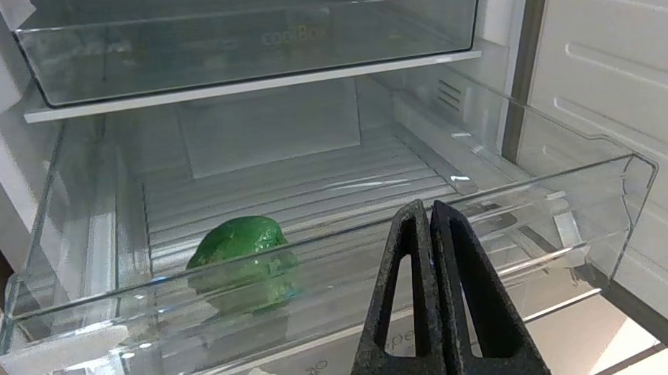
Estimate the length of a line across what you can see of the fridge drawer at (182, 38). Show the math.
Real size: about 38.1 cm
Edges: (16, 38), (472, 38)
Size in the image = 472 - 16 = 456 px
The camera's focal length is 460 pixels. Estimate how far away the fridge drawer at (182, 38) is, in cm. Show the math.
Distance from the camera = focal length * real size / size in the image = 460 * 38.1 / 456 = 38.4 cm
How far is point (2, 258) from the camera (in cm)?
40.1
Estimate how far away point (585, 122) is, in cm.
41.2
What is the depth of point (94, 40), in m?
0.361
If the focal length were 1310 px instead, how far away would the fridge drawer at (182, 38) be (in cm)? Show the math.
Distance from the camera = focal length * real size / size in the image = 1310 * 38.1 / 456 = 109.5 cm
